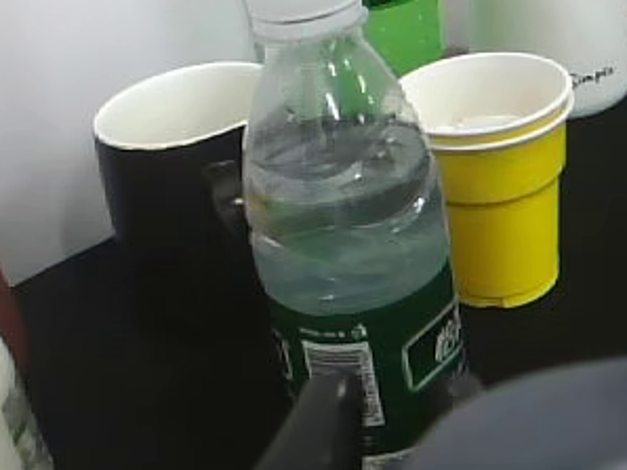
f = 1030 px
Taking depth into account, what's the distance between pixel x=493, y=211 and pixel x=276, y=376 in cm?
They're about 10.2 centimeters apart.
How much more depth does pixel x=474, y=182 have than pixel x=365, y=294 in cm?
8.9 centimeters more distance.
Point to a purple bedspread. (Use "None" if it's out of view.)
None
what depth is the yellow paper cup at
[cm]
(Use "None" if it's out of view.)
Depth: 37.6 centimeters.
